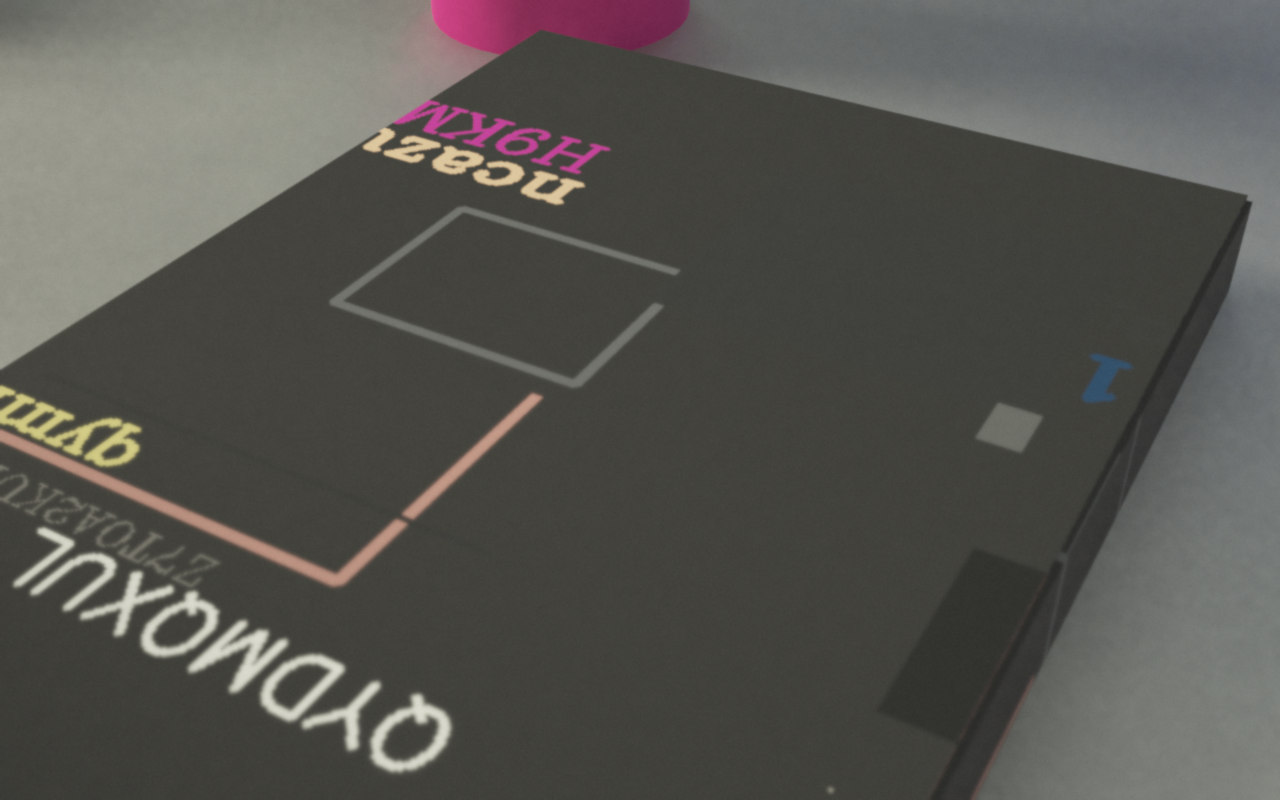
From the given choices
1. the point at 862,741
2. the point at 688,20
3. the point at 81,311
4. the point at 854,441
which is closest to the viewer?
the point at 862,741

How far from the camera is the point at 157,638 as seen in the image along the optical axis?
17.3 cm

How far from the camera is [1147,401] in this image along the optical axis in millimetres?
212

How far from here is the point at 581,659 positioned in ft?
0.560

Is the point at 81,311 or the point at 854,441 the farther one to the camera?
the point at 81,311

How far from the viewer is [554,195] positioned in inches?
10.12

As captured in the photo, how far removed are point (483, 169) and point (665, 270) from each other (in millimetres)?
46

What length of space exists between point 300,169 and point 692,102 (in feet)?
0.263

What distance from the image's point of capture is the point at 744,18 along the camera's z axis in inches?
14.45

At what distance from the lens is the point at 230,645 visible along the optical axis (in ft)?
0.566

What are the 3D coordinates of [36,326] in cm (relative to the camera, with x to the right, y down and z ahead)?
(-10.2, -1.2, 25.9)

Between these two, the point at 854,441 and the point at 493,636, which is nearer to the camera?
the point at 493,636

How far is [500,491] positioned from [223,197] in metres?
0.129

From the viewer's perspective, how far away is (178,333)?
0.733 feet

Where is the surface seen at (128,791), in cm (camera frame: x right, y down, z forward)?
(-5.2, 4.0, 15.6)

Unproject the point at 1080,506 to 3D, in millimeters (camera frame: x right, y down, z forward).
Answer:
(55, 13, 192)

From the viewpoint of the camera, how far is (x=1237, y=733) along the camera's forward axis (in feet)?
0.612

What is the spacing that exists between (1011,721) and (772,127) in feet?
0.424

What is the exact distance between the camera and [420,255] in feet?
0.792

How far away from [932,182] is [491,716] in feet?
0.449

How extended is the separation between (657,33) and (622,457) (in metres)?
0.181

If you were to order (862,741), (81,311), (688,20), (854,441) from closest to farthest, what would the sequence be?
(862,741)
(854,441)
(81,311)
(688,20)
